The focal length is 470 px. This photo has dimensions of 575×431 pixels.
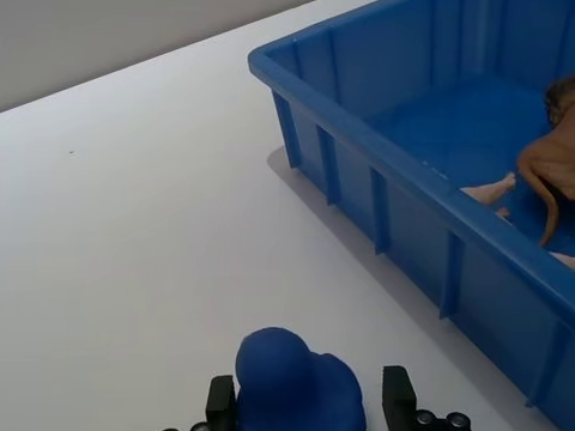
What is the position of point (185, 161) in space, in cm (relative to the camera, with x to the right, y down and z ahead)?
(-6.7, -3.6, 31.1)

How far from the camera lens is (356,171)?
0.682 ft

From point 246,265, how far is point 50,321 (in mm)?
96

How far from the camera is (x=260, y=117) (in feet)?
1.10

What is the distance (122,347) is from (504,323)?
15.2cm

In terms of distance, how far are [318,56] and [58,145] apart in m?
0.21

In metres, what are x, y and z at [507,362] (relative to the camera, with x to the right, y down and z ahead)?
(0.078, 0.052, 0.166)

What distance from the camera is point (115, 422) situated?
17.6 cm

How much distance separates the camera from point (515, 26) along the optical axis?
0.962 feet

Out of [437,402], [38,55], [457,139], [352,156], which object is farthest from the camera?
[38,55]

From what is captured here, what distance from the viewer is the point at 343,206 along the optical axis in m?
0.24

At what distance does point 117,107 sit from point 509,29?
29.5 cm

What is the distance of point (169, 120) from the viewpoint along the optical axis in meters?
0.36

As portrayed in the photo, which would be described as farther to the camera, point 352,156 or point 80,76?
point 80,76

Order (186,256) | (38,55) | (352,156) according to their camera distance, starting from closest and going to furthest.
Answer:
(352,156) → (186,256) → (38,55)

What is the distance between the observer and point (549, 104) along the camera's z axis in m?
0.25

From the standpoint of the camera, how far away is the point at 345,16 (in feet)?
0.89

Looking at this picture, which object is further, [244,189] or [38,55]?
[38,55]

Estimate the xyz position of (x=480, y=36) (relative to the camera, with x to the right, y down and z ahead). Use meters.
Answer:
(0.127, -0.117, 0.312)

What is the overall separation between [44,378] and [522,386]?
7.40 inches

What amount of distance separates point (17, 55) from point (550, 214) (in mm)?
455

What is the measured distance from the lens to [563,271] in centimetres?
12.0

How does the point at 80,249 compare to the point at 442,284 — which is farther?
the point at 80,249
